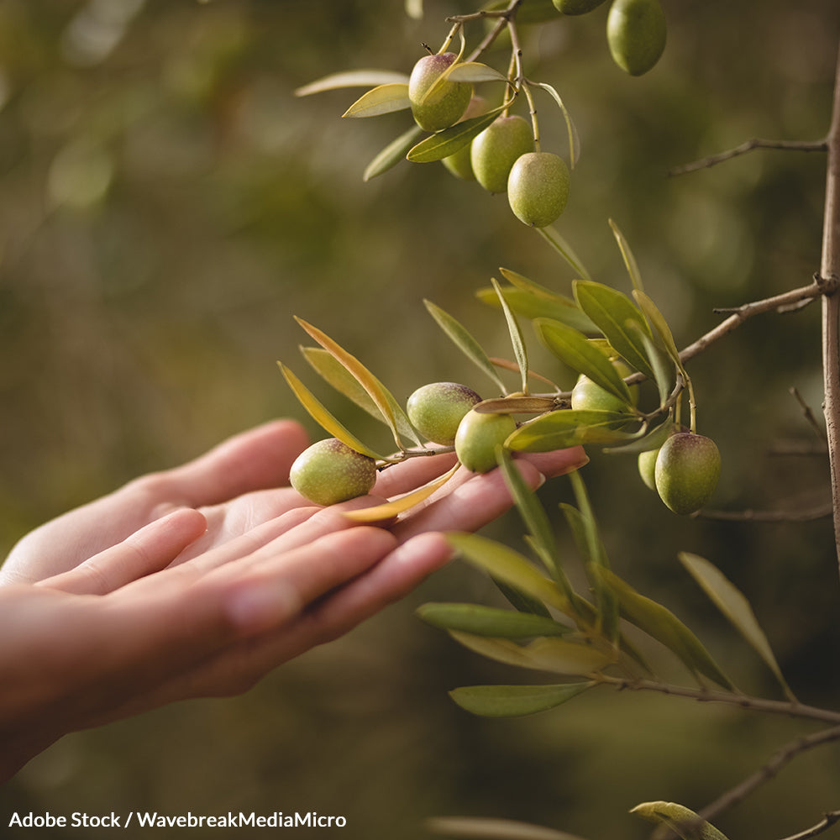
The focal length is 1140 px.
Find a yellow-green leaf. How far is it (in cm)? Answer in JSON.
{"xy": [489, 620], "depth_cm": 28.6}
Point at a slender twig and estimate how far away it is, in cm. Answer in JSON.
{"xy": [748, 149], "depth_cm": 34.9}
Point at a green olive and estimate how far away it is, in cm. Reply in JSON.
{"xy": [332, 472], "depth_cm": 35.0}
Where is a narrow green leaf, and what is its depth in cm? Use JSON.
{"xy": [538, 653], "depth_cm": 28.7}
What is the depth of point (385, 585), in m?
0.32
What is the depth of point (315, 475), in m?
0.35
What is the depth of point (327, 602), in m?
0.33
